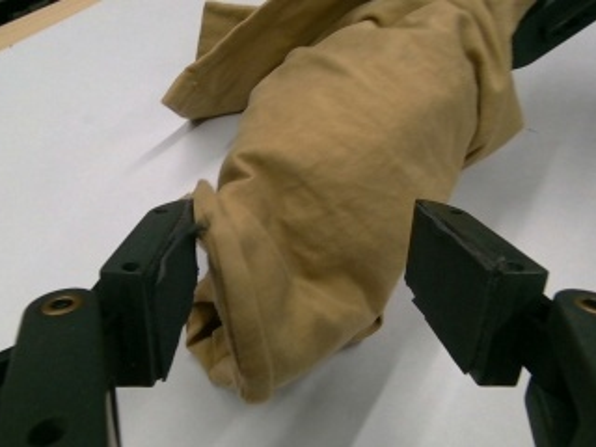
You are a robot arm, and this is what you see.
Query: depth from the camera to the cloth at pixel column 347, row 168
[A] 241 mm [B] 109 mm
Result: [B] 109 mm
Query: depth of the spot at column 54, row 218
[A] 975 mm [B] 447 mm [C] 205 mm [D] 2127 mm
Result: [C] 205 mm
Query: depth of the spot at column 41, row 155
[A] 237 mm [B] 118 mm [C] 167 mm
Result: [A] 237 mm
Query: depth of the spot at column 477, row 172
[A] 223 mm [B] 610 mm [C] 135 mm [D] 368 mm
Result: [A] 223 mm
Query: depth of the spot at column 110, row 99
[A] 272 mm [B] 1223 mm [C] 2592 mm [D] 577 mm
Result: [A] 272 mm
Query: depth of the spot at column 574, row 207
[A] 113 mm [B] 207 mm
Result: [B] 207 mm
